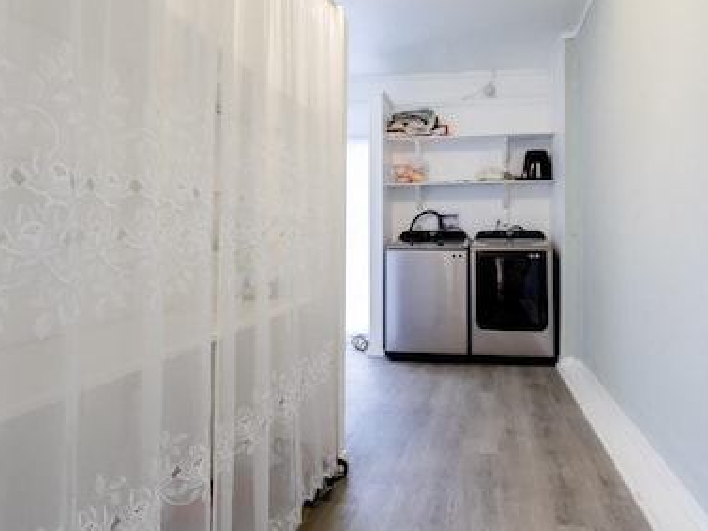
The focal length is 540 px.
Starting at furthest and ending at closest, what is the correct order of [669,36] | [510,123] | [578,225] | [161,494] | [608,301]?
[510,123]
[578,225]
[608,301]
[669,36]
[161,494]

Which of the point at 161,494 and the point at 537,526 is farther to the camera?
the point at 537,526

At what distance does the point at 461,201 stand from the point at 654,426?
2.88m

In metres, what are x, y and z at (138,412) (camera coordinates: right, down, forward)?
(-0.38, 0.26, 1.02)

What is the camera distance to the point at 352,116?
5.11 meters

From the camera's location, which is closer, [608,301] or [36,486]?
[36,486]

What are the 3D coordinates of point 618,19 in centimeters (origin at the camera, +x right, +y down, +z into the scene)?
(134, -125, 256)

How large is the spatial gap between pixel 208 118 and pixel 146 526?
803mm

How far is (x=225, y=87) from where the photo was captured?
4.13ft

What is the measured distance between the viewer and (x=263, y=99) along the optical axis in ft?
4.80

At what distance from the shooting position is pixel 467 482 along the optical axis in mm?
2206

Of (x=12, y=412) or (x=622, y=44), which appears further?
(x=622, y=44)

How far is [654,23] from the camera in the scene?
2031 millimetres

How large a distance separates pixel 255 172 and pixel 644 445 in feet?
6.51

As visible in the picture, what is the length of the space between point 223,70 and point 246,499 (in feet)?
3.57

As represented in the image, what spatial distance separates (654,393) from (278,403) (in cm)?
154

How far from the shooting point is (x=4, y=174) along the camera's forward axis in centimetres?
73

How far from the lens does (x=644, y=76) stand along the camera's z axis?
2181mm

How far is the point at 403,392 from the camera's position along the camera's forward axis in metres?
3.54

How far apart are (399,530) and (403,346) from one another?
2.60 metres

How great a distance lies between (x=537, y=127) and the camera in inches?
180

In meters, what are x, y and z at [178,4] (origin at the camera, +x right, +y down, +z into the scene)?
(-0.36, -0.54, 1.08)

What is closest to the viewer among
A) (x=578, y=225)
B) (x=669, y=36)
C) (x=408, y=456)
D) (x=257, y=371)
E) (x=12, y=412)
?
(x=12, y=412)
